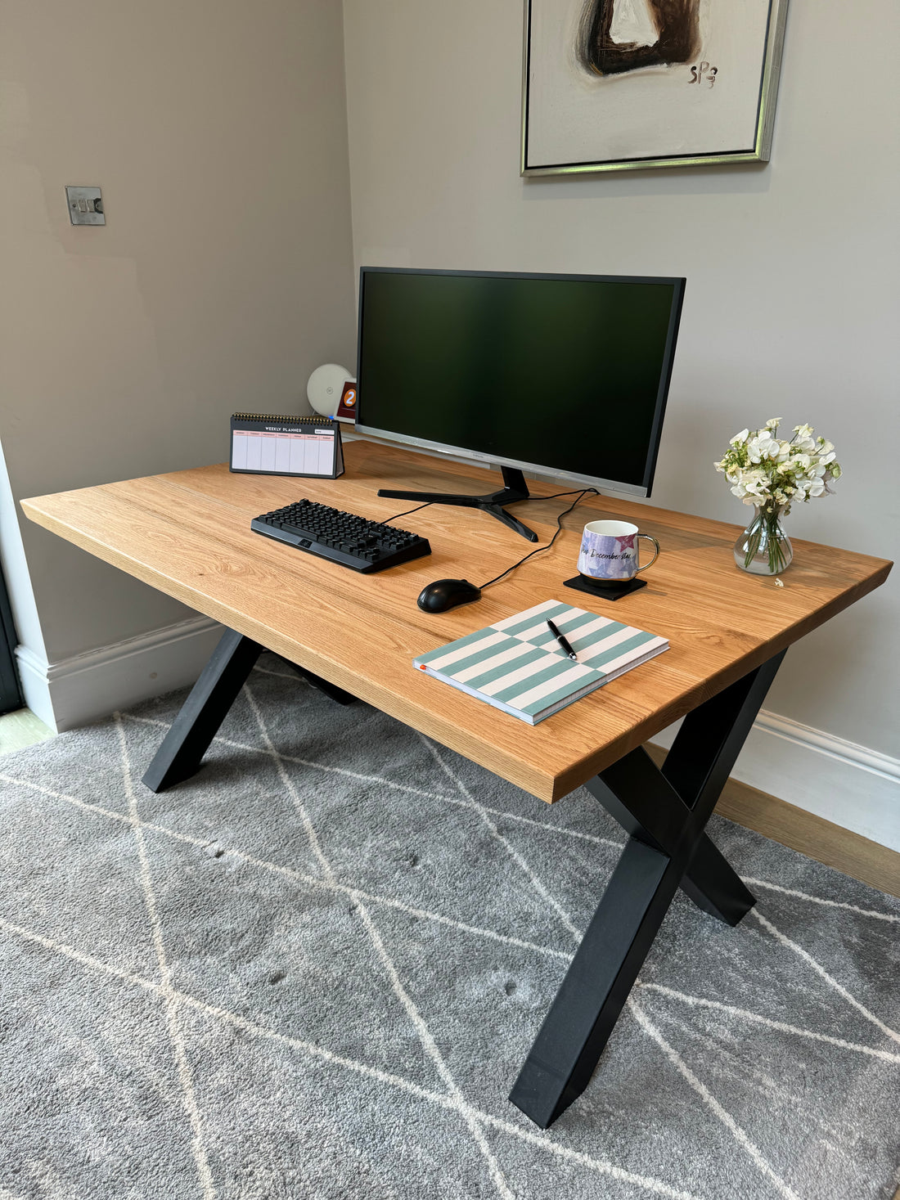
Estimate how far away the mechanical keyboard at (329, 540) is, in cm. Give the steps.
Edges: (266, 513), (415, 559)
True size across the view ≈ 28.0 cm
Size in the image = √((415 − 266)² + (559 − 513)²) = 156 px
Focal length ≈ 840 px
Distance = focal length × true size / size in the image = 840 × 28.0 / 156 = 150.8 cm
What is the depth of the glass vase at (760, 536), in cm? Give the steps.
Edges: (763, 505), (763, 575)
True size across the view ≈ 11.6 cm
Size in the image = 575 − 505 = 70 px
Distance = focal length × true size / size in the image = 840 × 11.6 / 70 = 139.2 cm
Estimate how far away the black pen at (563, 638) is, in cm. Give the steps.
Edges: (547, 619), (576, 660)
True size across the view ≈ 6.8 cm
Size in the image = √((576 − 547)² + (660 − 619)²) = 50 px
Distance = focal length × true size / size in the image = 840 × 6.8 / 50 = 114.2 cm
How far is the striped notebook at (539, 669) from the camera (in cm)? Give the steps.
Edges: (413, 666), (667, 642)
True size across the view ≈ 33.6 cm
Size in the image = √((667 − 413)² + (666 − 642)²) = 255 px
Distance = focal length × true size / size in the image = 840 × 33.6 / 255 = 110.7 cm
